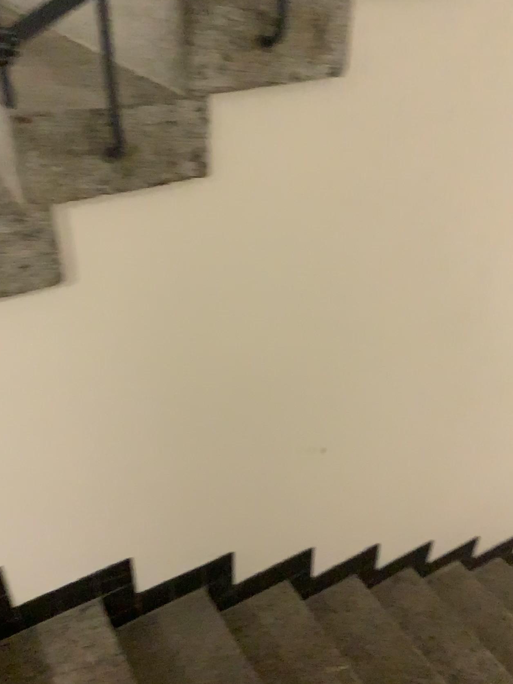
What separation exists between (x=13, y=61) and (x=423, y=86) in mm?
879

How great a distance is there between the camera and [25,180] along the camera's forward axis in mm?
1062

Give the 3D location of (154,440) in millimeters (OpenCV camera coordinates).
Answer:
(-243, 236, 1550)

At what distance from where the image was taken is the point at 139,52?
1177 millimetres

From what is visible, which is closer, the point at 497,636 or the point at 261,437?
the point at 261,437

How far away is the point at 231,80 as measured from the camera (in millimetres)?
1150

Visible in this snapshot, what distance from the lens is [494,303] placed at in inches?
78.2

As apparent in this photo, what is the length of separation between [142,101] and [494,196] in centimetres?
100

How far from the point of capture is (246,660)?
1.85 m

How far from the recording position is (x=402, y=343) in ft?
6.05

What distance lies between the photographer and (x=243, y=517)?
1.89 metres

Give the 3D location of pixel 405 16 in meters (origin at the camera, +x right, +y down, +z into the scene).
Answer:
(0.30, -0.67, 1.32)

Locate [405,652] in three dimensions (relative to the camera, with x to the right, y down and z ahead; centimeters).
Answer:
(50, 103, 217)

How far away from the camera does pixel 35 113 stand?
107 centimetres

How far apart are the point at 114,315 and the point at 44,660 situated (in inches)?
34.6

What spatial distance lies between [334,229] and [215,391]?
48 cm

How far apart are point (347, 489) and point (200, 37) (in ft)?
4.69

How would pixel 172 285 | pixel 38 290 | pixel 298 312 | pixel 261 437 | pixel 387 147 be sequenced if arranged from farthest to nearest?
pixel 261 437 > pixel 298 312 > pixel 387 147 > pixel 172 285 > pixel 38 290

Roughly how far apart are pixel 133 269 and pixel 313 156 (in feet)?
1.47

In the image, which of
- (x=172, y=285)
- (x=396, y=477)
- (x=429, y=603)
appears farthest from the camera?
(x=429, y=603)

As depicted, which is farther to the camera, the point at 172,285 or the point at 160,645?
the point at 160,645

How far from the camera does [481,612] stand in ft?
8.53

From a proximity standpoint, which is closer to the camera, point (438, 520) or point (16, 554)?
point (16, 554)
